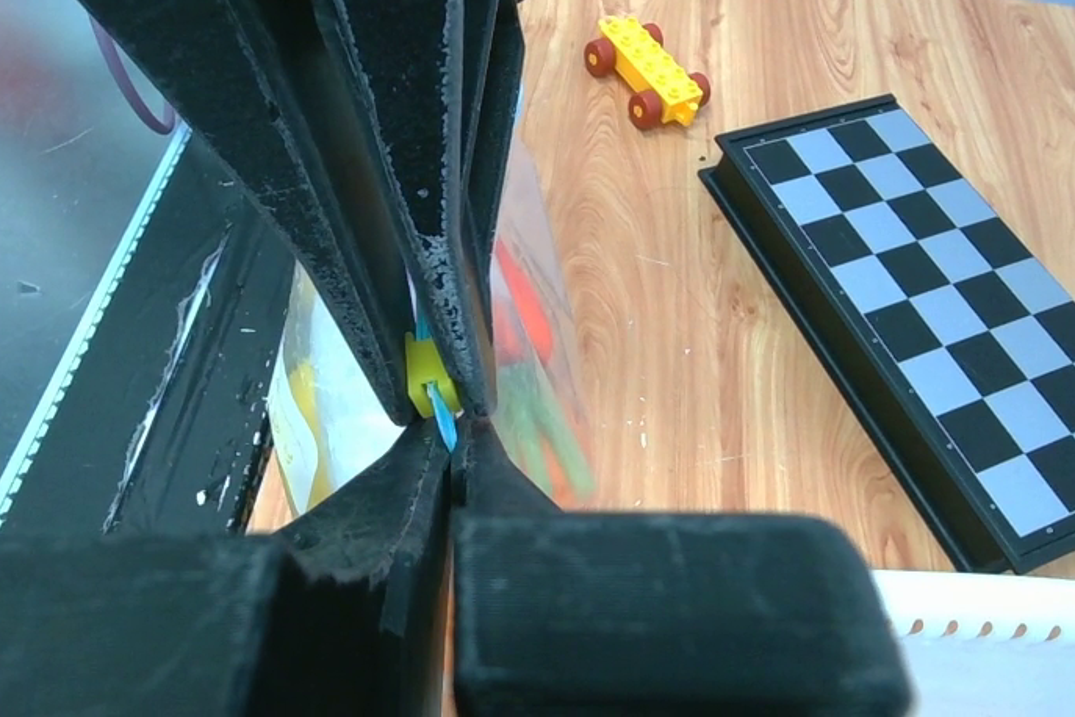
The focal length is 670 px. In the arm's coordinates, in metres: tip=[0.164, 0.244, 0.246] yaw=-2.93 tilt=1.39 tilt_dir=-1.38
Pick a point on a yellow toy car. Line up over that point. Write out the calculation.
Yellow toy car: at (672, 91)
Spot straight below the gripper: (456, 418)
Gap right in the image: about 0.168 m
Gap up in the image: about 0.350 m
Image right, in the arm's axes = (cos(yaw), sin(yaw)) = (cos(-2.93), sin(-2.93)) = (-0.978, -0.210)
Image up, in the arm's axes = (-sin(yaw), cos(yaw)) = (0.210, -0.978)
Move = gap right * image right + gap up * image up = 0.168 * (-0.978, -0.210) + 0.350 * (0.210, -0.978) = (-0.091, -0.378) m
Target = tip + move = (0.164, 0.244) + (-0.091, -0.378) = (0.073, -0.134) m
Distance to move = sqrt((-0.091)^2 + (-0.378)^2) = 0.389 m
Lined up before the move (within 0.02 m)? 0.389 >= 0.02, so no
